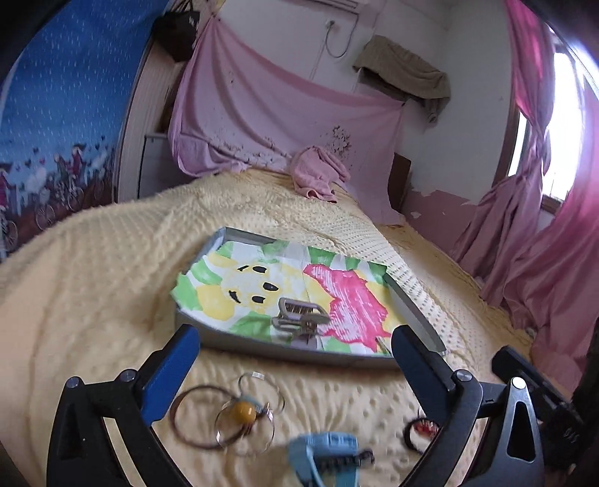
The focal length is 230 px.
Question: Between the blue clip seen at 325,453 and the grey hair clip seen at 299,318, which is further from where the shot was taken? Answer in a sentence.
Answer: Between the blue clip seen at 325,453 and the grey hair clip seen at 299,318, the one that lies farther from the camera is the grey hair clip.

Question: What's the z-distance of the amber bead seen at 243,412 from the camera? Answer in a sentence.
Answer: Along the camera's viewing axis, the amber bead seen at 243,412 is 136 mm out.

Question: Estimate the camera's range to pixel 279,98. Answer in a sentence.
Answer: From the lens, pixel 279,98 is about 1320 mm away.

